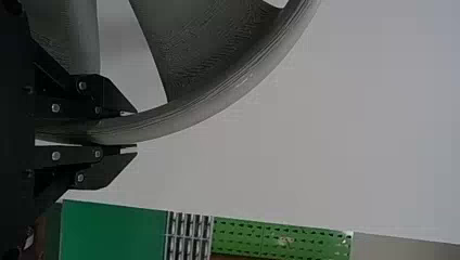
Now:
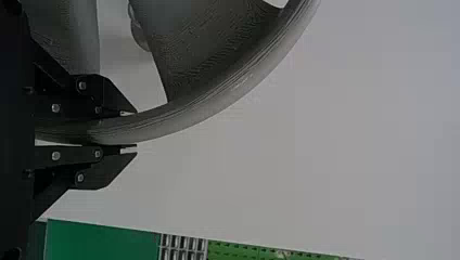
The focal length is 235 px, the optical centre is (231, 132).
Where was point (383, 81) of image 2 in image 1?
[387, 59]
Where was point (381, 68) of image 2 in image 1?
[385, 46]
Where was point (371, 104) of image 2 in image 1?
[375, 81]
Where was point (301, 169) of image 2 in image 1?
[307, 146]
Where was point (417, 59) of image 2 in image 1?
[421, 35]
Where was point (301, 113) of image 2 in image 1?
[307, 91]
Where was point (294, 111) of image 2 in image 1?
[300, 89]
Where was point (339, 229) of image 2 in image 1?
[344, 203]
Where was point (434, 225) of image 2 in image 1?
[436, 198]
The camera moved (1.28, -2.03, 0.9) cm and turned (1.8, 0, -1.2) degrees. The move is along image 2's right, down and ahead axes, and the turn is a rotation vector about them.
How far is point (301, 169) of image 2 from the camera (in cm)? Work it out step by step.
Same point in image 1: (307, 146)
Lens distortion: small
With the camera's turn undone = (307, 146) rotated by (-1.8, 0, 1.2) degrees = (307, 155)
Parallax in y = 155 - 169 = -14 px
Pixels from centre = 155 - 132 = 23 px
Depth = (focal length × move down - pixels from centre × move ahead) / parallax = (235 × (-2.03) - 23 × 0.9) / (-14) = (-477.05 - 20.7) / (-14) = -497.75 / (-14) = 35.6 cm
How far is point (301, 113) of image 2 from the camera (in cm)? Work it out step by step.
Same point in image 1: (307, 91)
Lens distortion: small
With the camera's turn undone = (307, 91) rotated by (-1.8, 0, 1.2) degrees = (307, 100)
Parallax in y = 100 - 113 = -13 px
Pixels from centre = 100 - 132 = -32 px
Depth = (focal length × move down - pixels from centre × move ahead) / parallax = (235 × (-2.03) - (-32) × 0.9) / (-13) = (-477.05 - (-28.8)) / (-13) = -448.25 / (-13) = 34.5 cm
